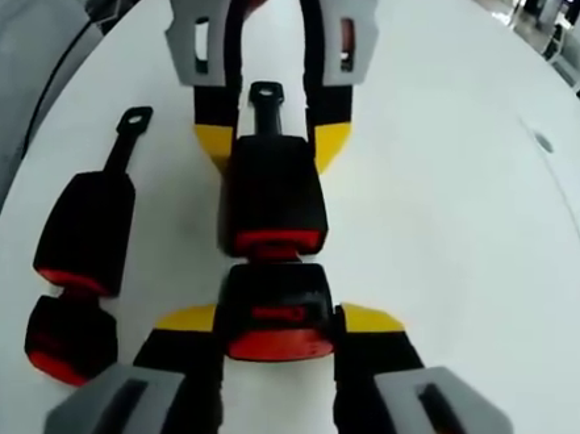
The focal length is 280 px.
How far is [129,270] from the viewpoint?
14.3 centimetres

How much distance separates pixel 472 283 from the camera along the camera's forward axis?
6.38 inches

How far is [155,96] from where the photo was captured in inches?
8.41

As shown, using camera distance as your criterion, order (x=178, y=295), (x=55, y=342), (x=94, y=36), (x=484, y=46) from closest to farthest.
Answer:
1. (x=55, y=342)
2. (x=178, y=295)
3. (x=94, y=36)
4. (x=484, y=46)

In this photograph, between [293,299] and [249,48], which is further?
[249,48]

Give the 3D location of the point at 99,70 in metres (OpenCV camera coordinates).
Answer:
(-0.218, -0.163, 0.231)

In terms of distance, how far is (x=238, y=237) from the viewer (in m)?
0.130

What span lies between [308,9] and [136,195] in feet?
0.501

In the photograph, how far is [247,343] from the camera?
0.357 feet

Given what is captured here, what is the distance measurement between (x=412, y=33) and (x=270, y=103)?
335mm

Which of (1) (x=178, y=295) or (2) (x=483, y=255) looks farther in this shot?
(2) (x=483, y=255)

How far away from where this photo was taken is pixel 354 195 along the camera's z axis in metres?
0.185

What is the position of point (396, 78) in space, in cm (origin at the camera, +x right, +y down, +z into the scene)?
(12.2, -15.0, 26.7)

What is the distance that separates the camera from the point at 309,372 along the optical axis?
131 mm

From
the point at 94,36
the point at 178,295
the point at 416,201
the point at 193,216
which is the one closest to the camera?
the point at 178,295

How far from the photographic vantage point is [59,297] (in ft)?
0.348

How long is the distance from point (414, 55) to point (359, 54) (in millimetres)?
280

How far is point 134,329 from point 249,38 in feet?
1.025

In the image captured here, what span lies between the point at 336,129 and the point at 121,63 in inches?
10.45

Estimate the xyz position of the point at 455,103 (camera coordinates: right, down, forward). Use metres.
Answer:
(0.195, -0.124, 0.261)

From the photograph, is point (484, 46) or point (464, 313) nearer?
point (464, 313)

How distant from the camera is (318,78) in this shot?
0.388 feet

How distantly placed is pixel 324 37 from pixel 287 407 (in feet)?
0.583
